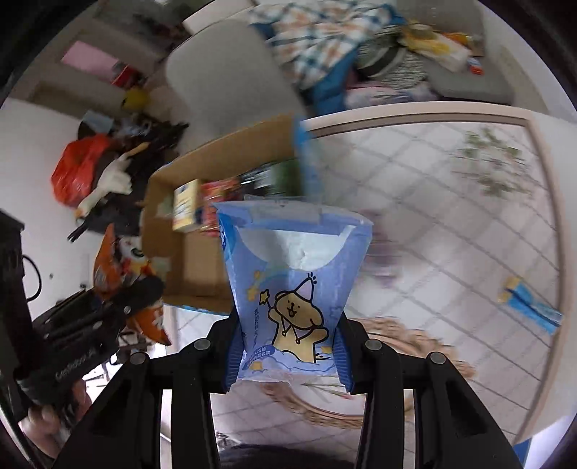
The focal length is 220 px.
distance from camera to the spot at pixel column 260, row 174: 36.3 centimetres.
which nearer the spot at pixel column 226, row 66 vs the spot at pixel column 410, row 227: The spot at pixel column 410, row 227.
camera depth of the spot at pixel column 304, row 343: 9.7 centimetres.
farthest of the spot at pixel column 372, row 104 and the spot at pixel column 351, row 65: The spot at pixel column 372, row 104.
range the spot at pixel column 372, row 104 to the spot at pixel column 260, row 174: 67.4 centimetres.
